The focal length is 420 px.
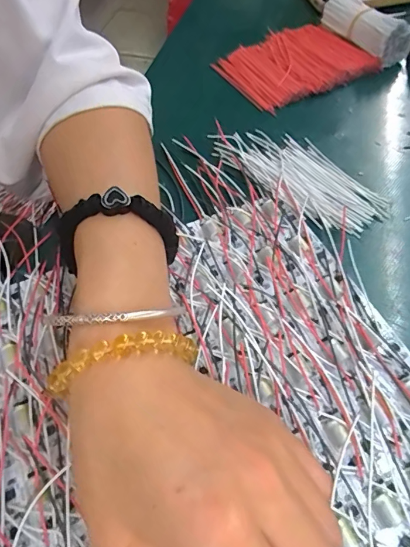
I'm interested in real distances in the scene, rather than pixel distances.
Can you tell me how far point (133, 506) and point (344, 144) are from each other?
0.980 ft

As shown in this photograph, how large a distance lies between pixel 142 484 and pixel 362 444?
11.6cm

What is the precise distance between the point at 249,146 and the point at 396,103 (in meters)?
0.145

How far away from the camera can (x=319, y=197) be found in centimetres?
29.4

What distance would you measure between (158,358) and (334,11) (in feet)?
1.362

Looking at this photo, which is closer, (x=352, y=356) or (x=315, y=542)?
(x=315, y=542)

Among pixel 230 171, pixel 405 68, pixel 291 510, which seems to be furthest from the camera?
pixel 405 68

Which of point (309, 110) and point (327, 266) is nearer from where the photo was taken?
point (327, 266)

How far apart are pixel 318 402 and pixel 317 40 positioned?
357mm

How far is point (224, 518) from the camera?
0.397ft

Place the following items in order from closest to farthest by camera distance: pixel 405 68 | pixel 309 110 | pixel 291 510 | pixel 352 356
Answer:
pixel 291 510 < pixel 352 356 < pixel 309 110 < pixel 405 68

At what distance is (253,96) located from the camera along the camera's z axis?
376mm

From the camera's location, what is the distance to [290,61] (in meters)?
0.387

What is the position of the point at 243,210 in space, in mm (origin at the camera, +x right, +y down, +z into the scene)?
(26, -42, 280)

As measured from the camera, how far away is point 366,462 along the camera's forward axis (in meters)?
0.194

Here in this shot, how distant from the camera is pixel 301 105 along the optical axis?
361 millimetres

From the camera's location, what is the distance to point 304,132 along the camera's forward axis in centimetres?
34.0

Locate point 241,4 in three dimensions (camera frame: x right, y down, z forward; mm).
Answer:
(106, -790, 1233)

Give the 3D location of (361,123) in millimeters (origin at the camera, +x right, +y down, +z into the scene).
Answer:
(130, -124, 349)

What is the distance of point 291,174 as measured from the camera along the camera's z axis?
12.07 inches

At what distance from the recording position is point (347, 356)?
0.728 feet

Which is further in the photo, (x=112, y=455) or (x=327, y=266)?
(x=327, y=266)

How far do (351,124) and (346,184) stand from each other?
0.075 m
